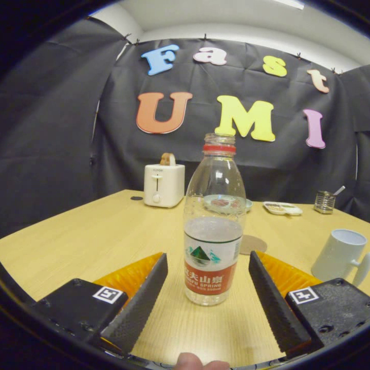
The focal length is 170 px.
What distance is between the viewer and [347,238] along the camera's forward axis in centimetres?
18.1

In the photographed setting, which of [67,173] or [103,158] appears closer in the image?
[67,173]

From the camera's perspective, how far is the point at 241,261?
0.270 m

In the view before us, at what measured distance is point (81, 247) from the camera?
29.1 cm

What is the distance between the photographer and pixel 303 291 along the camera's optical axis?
0.056m

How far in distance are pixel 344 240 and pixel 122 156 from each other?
0.986m

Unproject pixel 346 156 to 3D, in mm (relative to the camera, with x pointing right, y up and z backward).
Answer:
(1088, 254, -738)

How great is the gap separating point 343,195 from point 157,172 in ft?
3.866

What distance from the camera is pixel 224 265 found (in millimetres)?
145

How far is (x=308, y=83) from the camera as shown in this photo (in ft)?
2.469

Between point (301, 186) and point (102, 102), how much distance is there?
4.433 ft

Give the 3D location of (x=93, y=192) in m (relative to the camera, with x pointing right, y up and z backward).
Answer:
(-0.545, -0.044, -0.895)

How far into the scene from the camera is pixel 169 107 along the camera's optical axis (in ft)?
2.803

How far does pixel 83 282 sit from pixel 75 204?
0.886m

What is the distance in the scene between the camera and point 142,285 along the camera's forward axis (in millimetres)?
91

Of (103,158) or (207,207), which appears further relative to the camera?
(103,158)

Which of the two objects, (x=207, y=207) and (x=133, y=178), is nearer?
(x=207, y=207)
